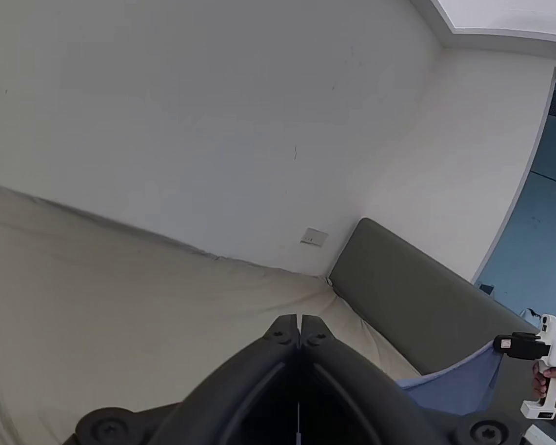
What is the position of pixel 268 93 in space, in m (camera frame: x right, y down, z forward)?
(-0.048, -0.580, 1.162)

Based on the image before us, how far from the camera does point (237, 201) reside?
133.8 cm

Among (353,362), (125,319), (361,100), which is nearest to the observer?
(353,362)

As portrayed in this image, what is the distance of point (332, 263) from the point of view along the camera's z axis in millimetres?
1831

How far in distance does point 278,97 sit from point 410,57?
0.960m

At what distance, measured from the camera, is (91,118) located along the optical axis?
89.4 cm

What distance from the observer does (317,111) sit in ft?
4.262

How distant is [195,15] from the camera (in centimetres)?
87.7

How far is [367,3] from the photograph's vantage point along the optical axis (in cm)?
112.0

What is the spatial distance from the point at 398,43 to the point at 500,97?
693 millimetres

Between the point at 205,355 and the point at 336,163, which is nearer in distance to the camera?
the point at 205,355

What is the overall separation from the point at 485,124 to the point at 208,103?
4.790 feet

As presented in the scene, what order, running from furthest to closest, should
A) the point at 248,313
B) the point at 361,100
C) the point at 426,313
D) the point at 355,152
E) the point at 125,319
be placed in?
the point at 355,152
the point at 361,100
the point at 426,313
the point at 248,313
the point at 125,319

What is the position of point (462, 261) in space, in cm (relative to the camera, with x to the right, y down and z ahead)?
(91.2, 21.2, 117.4)

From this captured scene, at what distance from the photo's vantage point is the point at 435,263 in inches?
48.62

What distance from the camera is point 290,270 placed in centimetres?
168.4

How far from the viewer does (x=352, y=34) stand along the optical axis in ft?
3.867

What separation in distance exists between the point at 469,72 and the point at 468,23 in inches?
13.66

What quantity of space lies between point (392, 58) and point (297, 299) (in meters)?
1.465

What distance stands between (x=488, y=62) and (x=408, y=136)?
0.754m

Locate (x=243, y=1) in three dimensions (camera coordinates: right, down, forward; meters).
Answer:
(-0.169, -0.924, 0.916)

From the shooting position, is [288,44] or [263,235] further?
[263,235]
